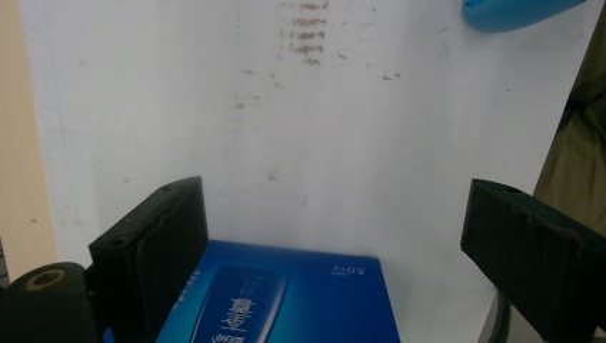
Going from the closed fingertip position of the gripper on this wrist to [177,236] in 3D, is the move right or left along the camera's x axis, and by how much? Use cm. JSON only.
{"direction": "left", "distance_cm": 4.1}

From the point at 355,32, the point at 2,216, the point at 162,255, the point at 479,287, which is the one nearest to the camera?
the point at 162,255

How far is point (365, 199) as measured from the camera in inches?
12.39

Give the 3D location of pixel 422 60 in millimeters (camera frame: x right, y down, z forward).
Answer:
(105, -98, 273)

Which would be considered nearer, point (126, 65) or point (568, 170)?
point (126, 65)

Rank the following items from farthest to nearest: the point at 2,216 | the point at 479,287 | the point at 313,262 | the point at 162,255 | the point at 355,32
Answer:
the point at 2,216 → the point at 479,287 → the point at 313,262 → the point at 355,32 → the point at 162,255

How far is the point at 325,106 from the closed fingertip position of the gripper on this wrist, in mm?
189

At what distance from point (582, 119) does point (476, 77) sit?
0.24m

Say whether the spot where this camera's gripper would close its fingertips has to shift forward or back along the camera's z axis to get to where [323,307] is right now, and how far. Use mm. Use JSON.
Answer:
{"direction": "forward", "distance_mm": 142}

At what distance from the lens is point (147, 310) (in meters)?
0.07

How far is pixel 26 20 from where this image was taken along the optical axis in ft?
0.93

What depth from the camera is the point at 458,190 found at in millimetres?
307

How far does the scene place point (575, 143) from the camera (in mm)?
391

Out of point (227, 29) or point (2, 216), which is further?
point (2, 216)

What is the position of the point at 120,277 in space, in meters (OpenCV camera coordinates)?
(-0.036, 0.021, 0.061)

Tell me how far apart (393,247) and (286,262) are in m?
0.12

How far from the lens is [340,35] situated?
0.27 metres

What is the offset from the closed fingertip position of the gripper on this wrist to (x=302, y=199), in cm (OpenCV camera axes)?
(-1.1, 2.1, 20.5)

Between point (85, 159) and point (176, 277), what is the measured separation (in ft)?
1.03

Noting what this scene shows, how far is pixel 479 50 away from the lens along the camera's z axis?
268 mm

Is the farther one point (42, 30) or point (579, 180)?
point (579, 180)

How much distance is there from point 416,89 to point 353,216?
0.14 meters

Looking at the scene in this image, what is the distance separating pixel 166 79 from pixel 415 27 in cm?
22.9

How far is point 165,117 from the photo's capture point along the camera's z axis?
0.30 m

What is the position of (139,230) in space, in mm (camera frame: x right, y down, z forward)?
(-35, 13, 66)

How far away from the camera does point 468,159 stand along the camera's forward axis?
0.975 feet

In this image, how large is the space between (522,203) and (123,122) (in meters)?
0.33
